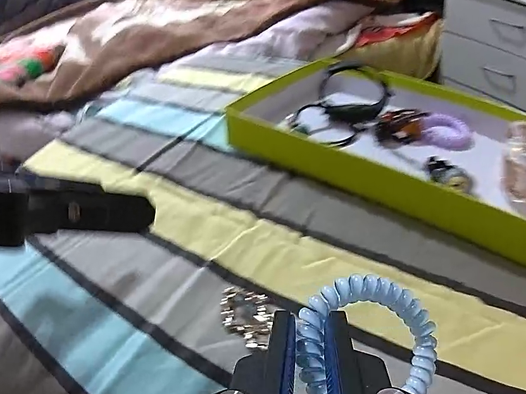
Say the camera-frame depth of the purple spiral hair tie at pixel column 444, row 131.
32.7 cm
